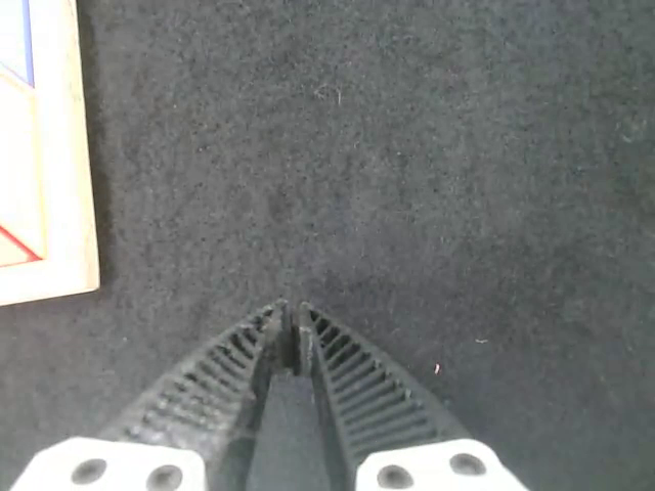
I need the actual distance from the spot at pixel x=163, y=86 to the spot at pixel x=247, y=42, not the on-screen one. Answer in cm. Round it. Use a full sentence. The direct distance between the spot at pixel x=163, y=86 and the spot at pixel x=247, y=42 works out to 3 cm.
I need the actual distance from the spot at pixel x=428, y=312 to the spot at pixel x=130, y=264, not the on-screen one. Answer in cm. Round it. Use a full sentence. The direct distance between the spot at pixel x=428, y=312 and the spot at pixel x=130, y=264 works out to 9 cm.
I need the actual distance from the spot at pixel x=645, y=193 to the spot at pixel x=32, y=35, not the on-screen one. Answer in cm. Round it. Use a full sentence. The direct distance between the spot at pixel x=645, y=193 and the spot at pixel x=32, y=35 works out to 18 cm.
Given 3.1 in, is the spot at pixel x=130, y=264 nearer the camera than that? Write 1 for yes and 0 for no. 0
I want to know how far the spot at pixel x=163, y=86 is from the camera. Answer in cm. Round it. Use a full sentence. The spot at pixel x=163, y=86 lies at roughly 14 cm from the camera.
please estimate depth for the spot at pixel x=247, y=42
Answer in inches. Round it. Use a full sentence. Seen from the camera, the spot at pixel x=247, y=42 lies at a depth of 5 in.
